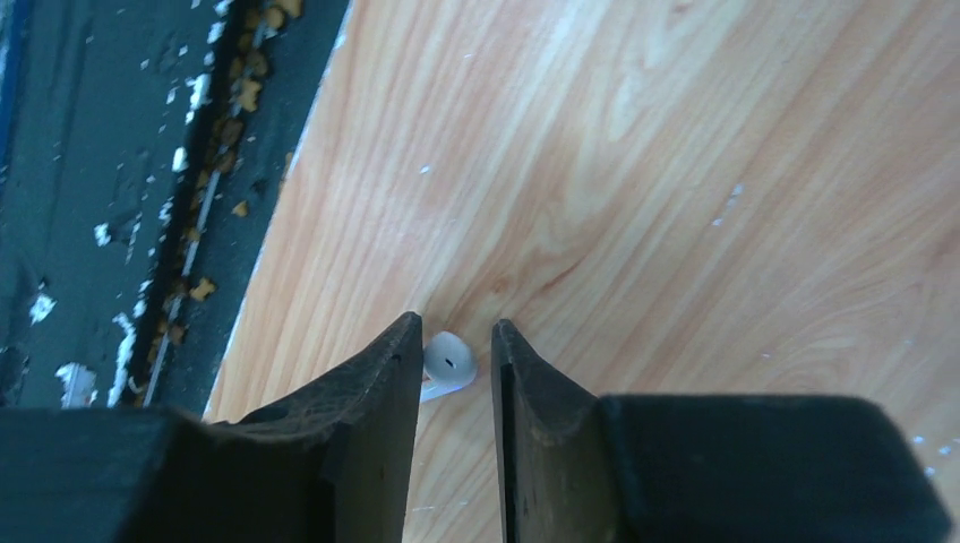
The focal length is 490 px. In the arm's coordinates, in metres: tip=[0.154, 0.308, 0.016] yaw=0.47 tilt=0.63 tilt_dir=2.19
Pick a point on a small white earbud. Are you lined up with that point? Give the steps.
Small white earbud: at (448, 356)
Spot straight below the gripper: (458, 321)
Gap right in the picture: about -0.004 m
Gap up in the picture: about -0.012 m
Picture right, in the arm's axes = (cos(yaw), sin(yaw)) = (cos(0.47), sin(0.47)) = (0.892, 0.453)
Picture up, in the arm's axes = (-sin(yaw), cos(yaw)) = (-0.453, 0.892)
Move = gap right * picture right + gap up * picture up = -0.004 * (0.892, 0.453) + (-0.012) * (-0.453, 0.892) = (0.002, -0.013) m
New position = tip + move = (0.154, 0.308) + (0.002, -0.013) = (0.156, 0.295) m
Length of the move = sqrt(0.002^2 + (-0.013)^2) = 0.013 m
Lined up (within 0.02 m)? 0.013 < 0.02, so yes
